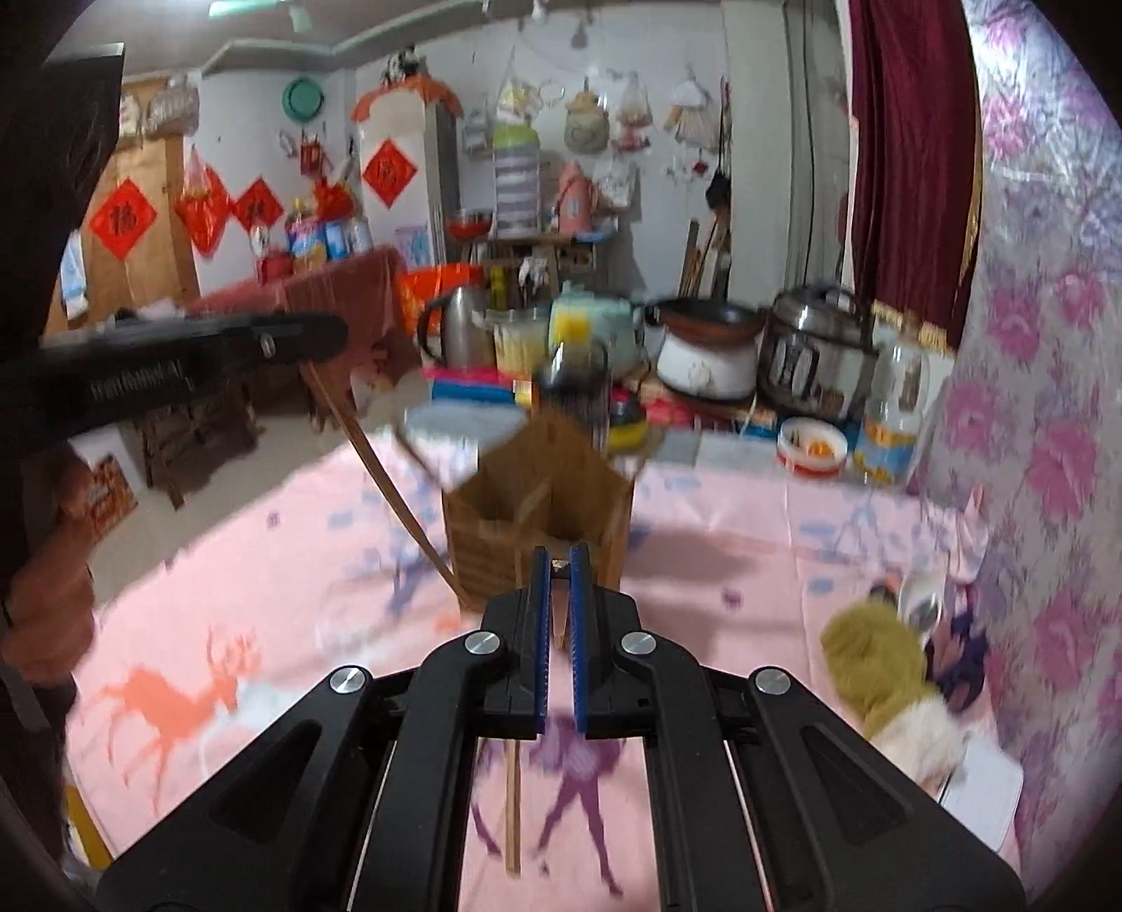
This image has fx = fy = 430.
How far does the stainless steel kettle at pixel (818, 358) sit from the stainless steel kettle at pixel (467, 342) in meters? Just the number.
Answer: 0.836
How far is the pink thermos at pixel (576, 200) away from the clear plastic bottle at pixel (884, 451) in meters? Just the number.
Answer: 1.833
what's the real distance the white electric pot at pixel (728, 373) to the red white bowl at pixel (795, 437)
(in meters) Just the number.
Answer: 0.248
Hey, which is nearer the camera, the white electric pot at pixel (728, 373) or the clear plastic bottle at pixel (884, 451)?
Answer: clear plastic bottle
